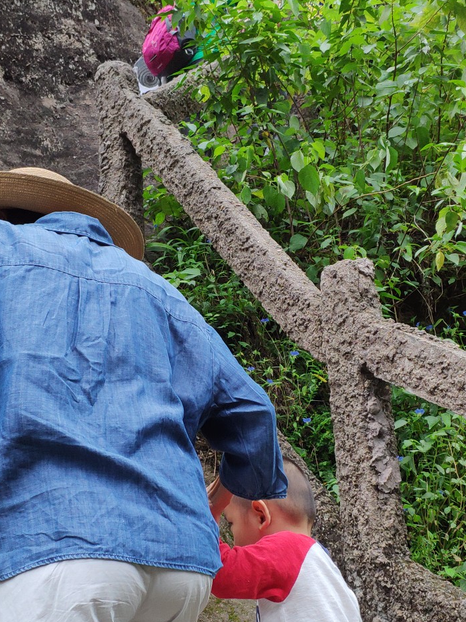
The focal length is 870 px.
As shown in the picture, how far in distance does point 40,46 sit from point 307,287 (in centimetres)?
428

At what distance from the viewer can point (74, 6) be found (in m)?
6.73

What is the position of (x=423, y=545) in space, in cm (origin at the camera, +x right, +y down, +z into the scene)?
(57, 70, 258)

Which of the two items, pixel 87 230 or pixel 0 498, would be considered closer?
pixel 0 498

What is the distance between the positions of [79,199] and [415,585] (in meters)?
1.32

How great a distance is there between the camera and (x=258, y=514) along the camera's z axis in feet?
6.64

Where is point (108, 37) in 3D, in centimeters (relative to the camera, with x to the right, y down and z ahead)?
(-95, -206, 680)

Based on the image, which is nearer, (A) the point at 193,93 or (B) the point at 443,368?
(B) the point at 443,368

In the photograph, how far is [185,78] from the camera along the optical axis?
12.7 ft

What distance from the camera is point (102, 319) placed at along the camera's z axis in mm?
1494

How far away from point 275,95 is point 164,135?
0.52 meters

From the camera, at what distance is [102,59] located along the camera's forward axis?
6569mm

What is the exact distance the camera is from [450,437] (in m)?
2.97

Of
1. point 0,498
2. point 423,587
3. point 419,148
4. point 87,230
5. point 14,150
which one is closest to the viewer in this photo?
point 0,498

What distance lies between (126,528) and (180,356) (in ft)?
1.35

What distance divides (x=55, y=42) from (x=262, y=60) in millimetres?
3317

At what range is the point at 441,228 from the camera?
9.74ft

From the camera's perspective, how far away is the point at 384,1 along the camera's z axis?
3379 mm

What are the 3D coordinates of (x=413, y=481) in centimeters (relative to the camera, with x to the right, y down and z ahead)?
(59, 56, 283)

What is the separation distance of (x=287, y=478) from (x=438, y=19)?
208 centimetres

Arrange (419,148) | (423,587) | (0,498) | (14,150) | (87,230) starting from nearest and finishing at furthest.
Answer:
1. (0,498)
2. (87,230)
3. (423,587)
4. (419,148)
5. (14,150)

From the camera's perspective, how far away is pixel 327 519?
264cm

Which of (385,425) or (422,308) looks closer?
(385,425)
